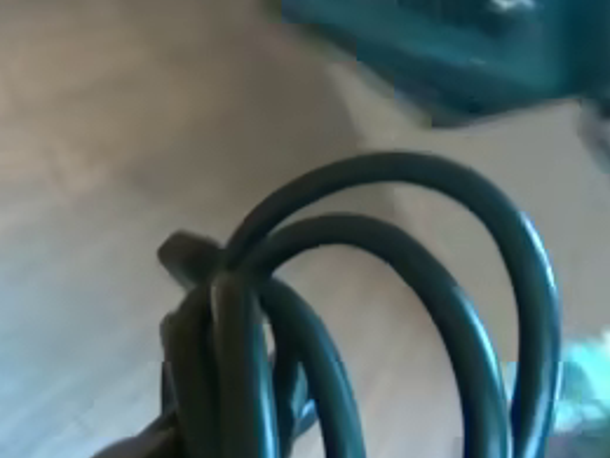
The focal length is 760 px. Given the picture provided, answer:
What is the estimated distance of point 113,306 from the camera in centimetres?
38.6

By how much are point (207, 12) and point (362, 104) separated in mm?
258

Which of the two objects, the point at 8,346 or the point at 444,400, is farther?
the point at 444,400

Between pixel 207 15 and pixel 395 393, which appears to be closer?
pixel 207 15

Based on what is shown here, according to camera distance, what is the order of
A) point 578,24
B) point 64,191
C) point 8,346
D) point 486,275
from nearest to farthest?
1. point 578,24
2. point 8,346
3. point 64,191
4. point 486,275

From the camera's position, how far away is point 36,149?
0.376 metres

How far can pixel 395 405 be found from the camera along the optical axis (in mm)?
659

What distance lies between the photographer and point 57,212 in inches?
14.69

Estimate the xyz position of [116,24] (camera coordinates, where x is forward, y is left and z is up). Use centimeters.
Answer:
(47.9, 12.0, 12.9)

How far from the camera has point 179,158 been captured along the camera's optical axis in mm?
490

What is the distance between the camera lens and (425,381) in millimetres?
742

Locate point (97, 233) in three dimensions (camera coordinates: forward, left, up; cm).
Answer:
(39.4, 11.0, -0.3)

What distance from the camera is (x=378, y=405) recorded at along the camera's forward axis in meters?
0.630

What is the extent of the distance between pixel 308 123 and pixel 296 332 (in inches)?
23.70

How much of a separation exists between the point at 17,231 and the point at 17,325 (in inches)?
1.82

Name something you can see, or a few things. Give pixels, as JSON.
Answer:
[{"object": "cables", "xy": [468, 384]}]

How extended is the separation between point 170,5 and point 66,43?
0.452 ft

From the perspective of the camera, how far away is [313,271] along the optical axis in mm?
604
